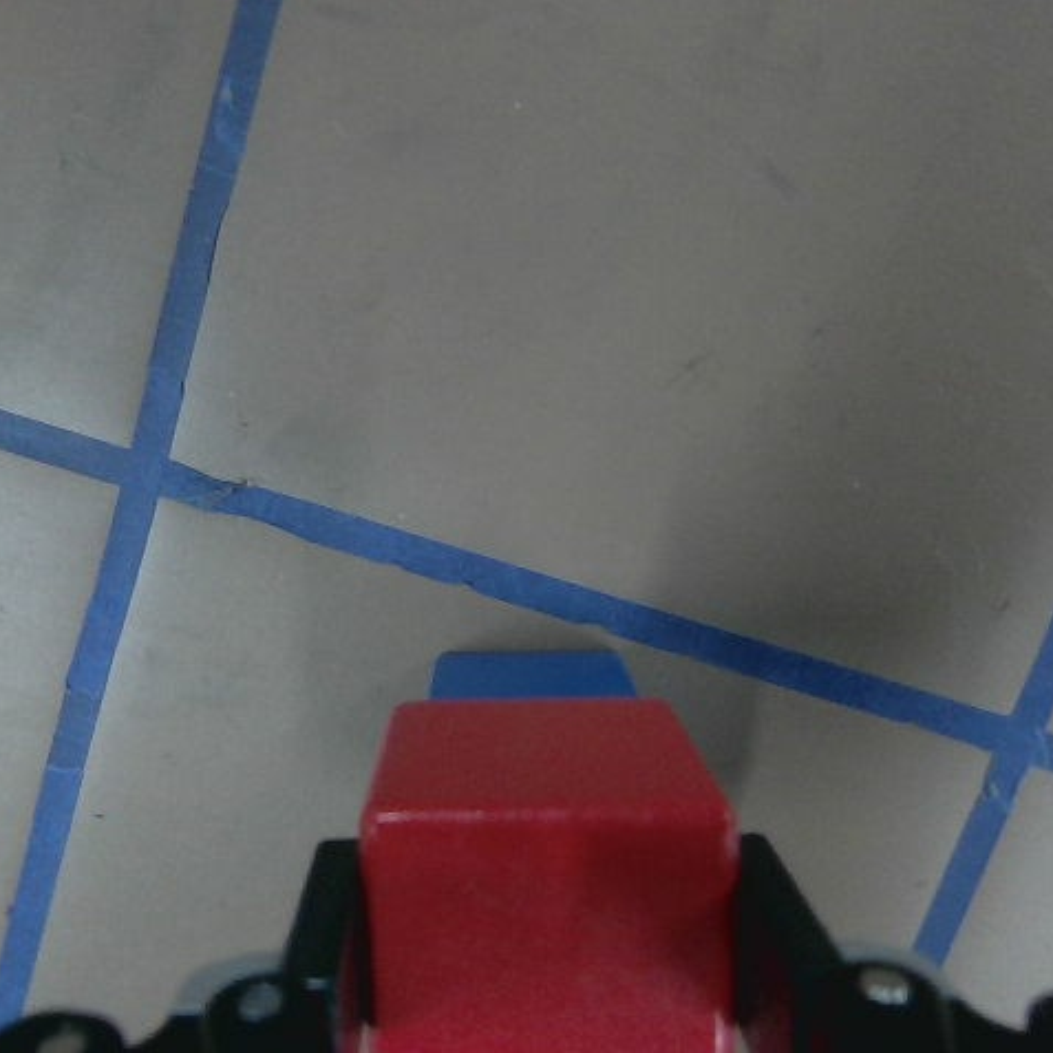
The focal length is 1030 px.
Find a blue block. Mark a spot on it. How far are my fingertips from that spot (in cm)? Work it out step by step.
Where the fingertips would meet: at (539, 892), depth ≈ 16.0 cm
Blue block: at (528, 676), depth ≈ 24.8 cm
Forward = object depth - fingertip depth = 24.8 - 16.0 = 8.8 cm
Right of the fingertips ≈ 0.4 cm
Down from the fingertips ≈ -2.1 cm
Straight-line distance = √(forward² + right² + down²) = √(8.8² + 0.4² + (-2.1)²) = 9.1 cm
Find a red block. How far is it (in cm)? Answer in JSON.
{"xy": [548, 866], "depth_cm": 13.8}
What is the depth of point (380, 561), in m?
0.26
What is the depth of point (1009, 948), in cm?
27.8
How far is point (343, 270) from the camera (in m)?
0.25
